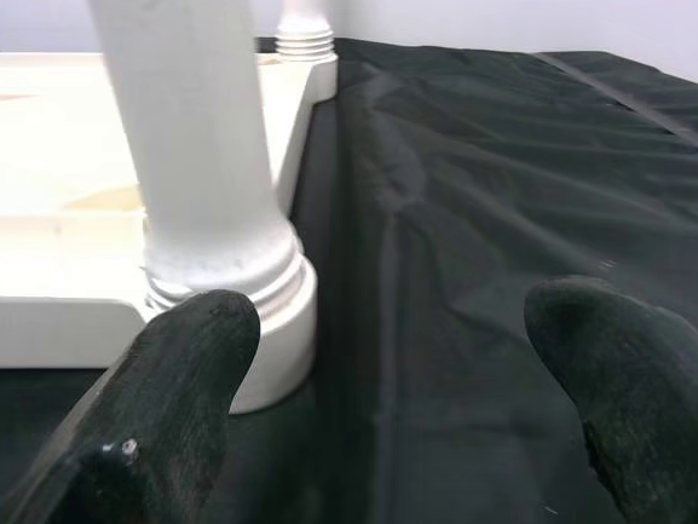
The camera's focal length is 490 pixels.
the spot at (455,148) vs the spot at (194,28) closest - The spot at (194,28)
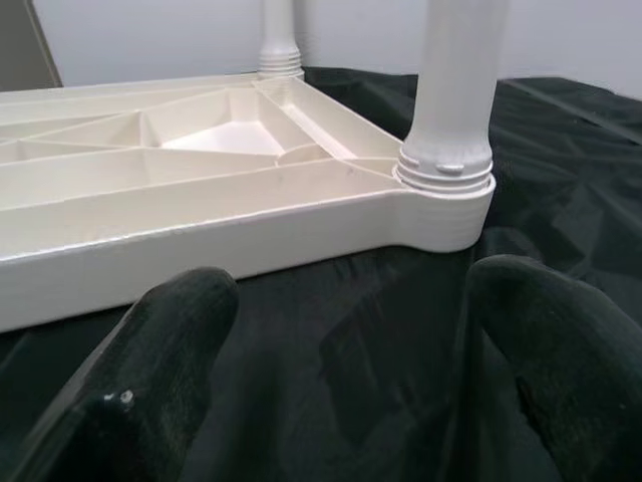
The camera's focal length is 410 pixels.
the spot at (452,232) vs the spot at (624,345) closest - The spot at (624,345)
